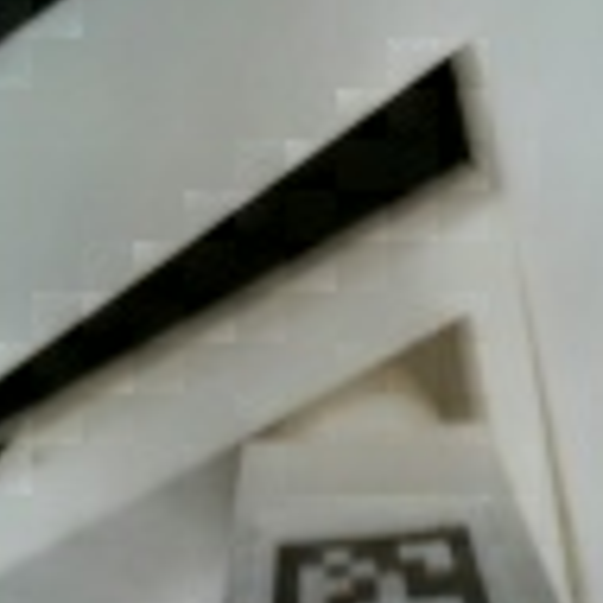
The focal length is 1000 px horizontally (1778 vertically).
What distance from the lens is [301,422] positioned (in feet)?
0.445

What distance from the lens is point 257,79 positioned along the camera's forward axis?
123mm

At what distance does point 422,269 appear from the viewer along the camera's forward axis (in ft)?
0.408

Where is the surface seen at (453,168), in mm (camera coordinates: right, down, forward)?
(22, -11, 146)

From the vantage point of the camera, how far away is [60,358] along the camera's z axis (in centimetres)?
14.9

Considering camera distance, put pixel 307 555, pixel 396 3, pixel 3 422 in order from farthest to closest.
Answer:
pixel 3 422
pixel 396 3
pixel 307 555

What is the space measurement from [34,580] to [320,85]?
0.068m

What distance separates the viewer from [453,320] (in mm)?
137

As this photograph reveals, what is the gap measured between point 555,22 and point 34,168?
64 mm

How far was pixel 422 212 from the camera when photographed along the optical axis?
12.6 cm

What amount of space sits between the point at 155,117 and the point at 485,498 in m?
0.050

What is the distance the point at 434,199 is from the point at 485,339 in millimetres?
12

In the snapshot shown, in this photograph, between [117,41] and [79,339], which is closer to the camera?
[117,41]

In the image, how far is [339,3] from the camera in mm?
122

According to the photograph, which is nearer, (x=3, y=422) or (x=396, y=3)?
(x=396, y=3)

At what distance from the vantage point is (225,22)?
0.402ft

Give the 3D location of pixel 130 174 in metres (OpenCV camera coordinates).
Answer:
(-0.021, -0.009, 0.125)

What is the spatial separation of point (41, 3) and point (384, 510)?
7.7cm

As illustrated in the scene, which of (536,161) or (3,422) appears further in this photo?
(3,422)

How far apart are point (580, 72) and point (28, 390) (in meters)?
0.081

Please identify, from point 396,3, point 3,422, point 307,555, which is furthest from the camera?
point 3,422

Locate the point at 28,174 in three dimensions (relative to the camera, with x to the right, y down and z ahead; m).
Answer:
(-0.033, -0.009, 0.125)

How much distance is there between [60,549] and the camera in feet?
0.512
